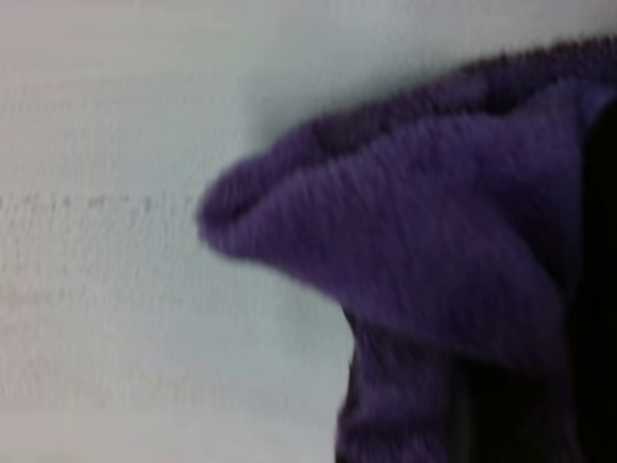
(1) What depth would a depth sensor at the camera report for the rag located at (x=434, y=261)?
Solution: About 11.0 cm
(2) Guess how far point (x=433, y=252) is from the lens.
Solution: About 11.0 cm
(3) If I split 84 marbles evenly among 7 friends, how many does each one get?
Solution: 12 marbles
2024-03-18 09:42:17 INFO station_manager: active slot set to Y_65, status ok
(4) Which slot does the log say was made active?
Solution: Y_65
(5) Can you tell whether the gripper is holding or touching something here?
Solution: Not clearly; no grip is visible
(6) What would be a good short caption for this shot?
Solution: Folded purple cloth on a pale surface
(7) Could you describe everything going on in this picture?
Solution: A fuzzy purple cloth lies bunched and folded on a pale, whitish surface with faint marks on it. Very dark areas fill part of the right side and the lower right. The whole image is rather blurry.
